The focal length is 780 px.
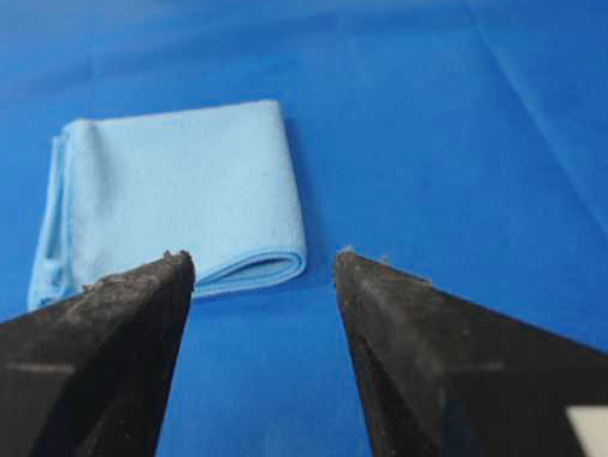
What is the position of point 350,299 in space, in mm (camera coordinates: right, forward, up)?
(8, 139, -13)

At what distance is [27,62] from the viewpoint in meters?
0.623

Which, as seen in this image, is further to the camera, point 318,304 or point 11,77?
point 11,77

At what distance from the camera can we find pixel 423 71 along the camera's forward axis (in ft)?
1.820

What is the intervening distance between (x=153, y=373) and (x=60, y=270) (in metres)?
0.293

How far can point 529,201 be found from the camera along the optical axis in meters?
0.450

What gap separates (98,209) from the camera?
0.443 metres

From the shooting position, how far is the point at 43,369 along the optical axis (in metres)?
0.088

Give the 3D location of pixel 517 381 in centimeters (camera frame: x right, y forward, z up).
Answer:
(2.3, 8.4, -1.6)

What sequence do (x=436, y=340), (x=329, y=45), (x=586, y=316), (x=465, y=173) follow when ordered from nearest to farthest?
(x=436, y=340), (x=586, y=316), (x=465, y=173), (x=329, y=45)

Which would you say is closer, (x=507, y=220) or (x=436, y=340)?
(x=436, y=340)

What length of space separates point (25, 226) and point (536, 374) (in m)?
0.439

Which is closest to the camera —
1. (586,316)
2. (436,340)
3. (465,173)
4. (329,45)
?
(436,340)

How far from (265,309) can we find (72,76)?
0.958 feet

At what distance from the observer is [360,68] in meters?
0.565

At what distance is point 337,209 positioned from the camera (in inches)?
18.13

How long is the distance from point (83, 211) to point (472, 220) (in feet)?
0.724

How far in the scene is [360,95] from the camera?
1.777ft

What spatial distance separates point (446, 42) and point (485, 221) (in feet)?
0.622

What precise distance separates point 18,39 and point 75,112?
138 mm

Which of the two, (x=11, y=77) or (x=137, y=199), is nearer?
(x=137, y=199)

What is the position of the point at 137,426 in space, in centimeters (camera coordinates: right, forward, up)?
(-2.6, 12.2, -3.1)

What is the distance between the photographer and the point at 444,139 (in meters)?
0.497
